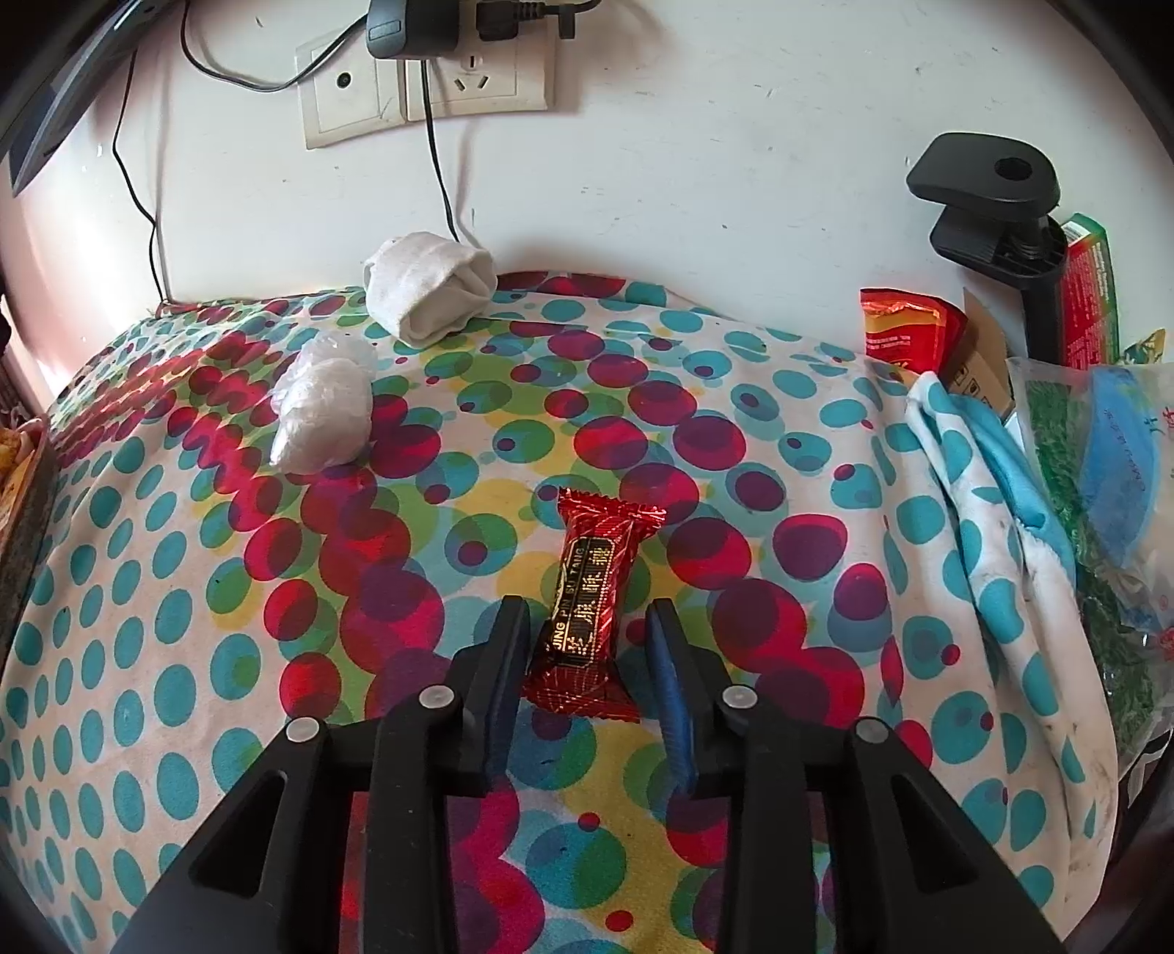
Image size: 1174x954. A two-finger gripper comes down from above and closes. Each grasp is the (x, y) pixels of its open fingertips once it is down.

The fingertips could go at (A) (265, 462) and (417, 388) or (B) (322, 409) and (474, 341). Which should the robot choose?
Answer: A

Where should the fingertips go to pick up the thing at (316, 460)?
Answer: [[257, 447], [408, 392]]

